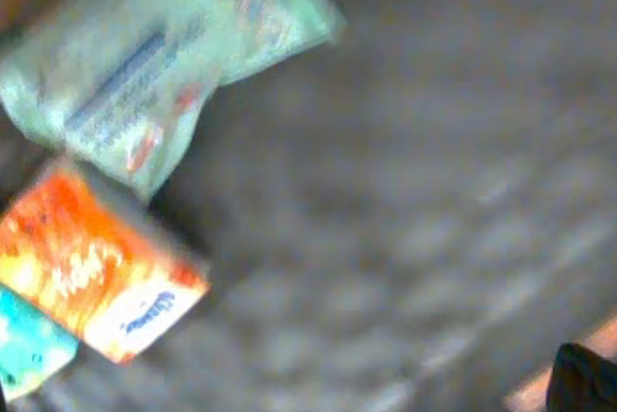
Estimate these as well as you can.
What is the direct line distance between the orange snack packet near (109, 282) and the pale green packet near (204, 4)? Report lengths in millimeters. 107
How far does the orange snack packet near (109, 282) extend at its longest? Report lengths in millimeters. 75
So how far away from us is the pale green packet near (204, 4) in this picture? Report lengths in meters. 0.189
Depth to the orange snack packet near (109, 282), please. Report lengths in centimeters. 21.7
